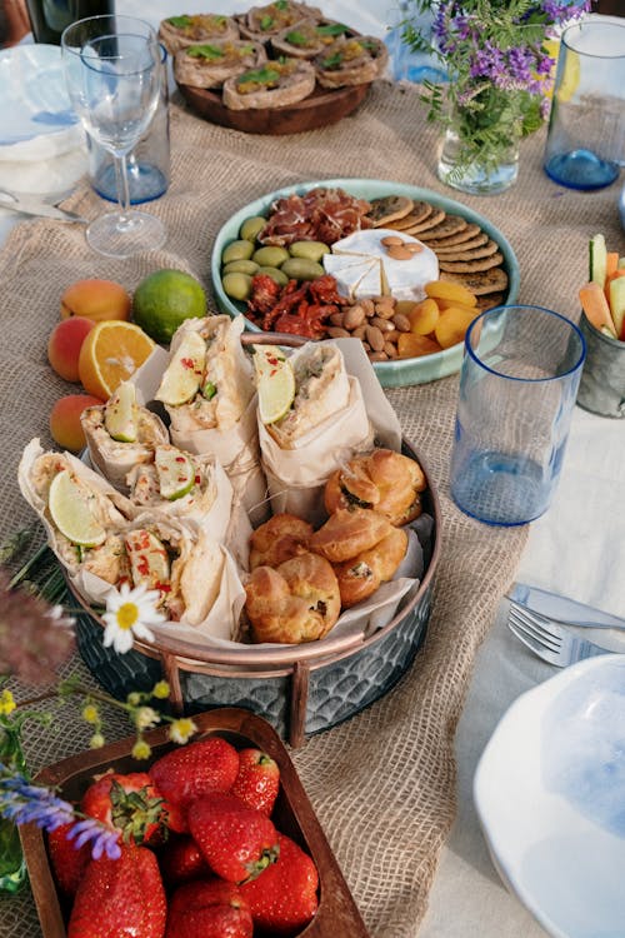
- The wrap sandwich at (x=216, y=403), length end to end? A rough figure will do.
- My estimate is 13 cm.
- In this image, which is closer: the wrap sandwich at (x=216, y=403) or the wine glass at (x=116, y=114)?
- the wrap sandwich
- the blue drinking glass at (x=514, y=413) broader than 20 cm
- no
